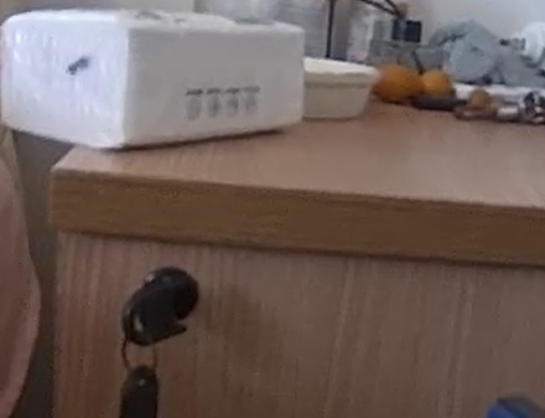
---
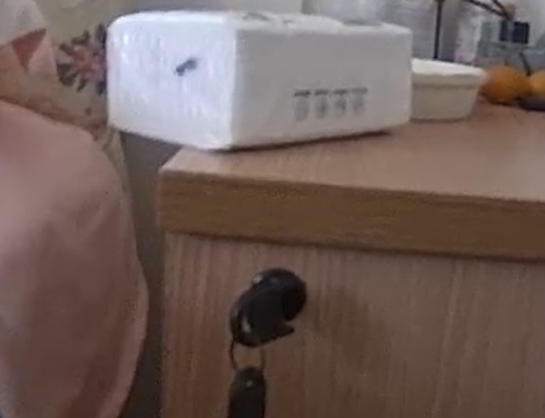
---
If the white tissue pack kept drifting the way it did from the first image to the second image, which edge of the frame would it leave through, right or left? Right.
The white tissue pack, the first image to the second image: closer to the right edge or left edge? Right edge.
